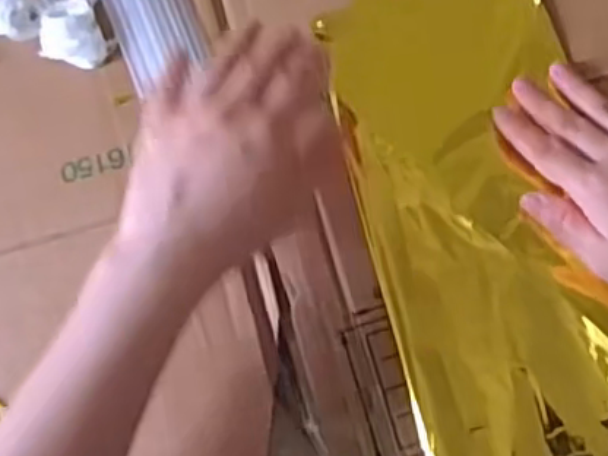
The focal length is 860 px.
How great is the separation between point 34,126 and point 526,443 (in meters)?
0.325

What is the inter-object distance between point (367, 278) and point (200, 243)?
9.6cm

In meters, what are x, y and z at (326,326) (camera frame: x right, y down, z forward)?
(0.014, 0.052, 0.461)

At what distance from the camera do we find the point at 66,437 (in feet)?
1.214

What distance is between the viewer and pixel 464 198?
460 millimetres

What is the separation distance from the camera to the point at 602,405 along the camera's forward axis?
40.7cm

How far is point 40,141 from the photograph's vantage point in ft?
1.733

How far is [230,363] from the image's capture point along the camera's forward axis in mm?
470

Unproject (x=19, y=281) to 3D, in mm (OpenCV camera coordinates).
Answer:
(-145, 30, 505)

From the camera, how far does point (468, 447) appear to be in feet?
1.384

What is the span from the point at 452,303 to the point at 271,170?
0.116 m

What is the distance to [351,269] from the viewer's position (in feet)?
1.523

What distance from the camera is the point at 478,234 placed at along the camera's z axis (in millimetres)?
450

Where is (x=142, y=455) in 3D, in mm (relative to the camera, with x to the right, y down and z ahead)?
(-77, 115, 457)

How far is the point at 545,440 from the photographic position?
412 millimetres

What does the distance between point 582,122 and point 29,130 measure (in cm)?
30.8
